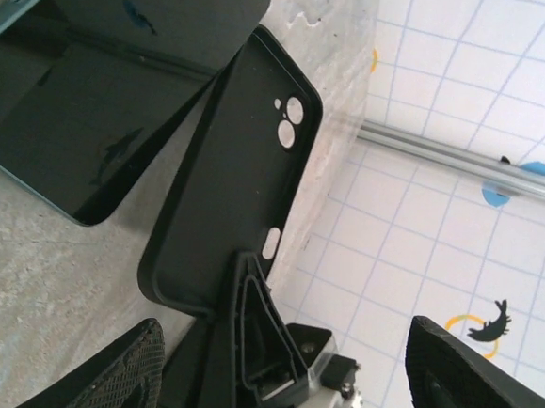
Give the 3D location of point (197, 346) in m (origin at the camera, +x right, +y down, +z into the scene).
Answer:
(-0.036, 0.069, 0.176)

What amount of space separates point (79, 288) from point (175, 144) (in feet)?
0.251

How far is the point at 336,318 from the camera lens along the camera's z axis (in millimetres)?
612

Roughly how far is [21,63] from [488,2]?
48.9 cm

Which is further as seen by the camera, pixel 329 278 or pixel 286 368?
pixel 329 278

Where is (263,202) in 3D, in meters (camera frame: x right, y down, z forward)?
(-0.005, -0.001, 0.215)

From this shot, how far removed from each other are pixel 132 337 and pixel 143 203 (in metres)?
0.101

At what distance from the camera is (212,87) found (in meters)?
0.178

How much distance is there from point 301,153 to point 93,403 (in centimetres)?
19.6

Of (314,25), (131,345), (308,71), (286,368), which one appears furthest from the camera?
(308,71)

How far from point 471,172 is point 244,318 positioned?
617 millimetres

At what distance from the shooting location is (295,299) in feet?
2.080

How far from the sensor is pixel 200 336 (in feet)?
0.586

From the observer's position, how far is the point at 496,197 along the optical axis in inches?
25.47

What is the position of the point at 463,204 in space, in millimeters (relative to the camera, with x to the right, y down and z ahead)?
(343, 1, 652)

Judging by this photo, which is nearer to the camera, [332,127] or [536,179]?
[332,127]

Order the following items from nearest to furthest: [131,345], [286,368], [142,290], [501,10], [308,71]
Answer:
[131,345], [142,290], [286,368], [308,71], [501,10]

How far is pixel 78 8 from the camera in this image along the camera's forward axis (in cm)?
10.4

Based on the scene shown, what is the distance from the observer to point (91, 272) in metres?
0.157

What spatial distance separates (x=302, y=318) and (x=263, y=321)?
0.442 meters

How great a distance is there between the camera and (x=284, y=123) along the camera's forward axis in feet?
0.738

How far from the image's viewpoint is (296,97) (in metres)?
0.232

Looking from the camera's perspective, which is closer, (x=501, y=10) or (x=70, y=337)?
(x=70, y=337)
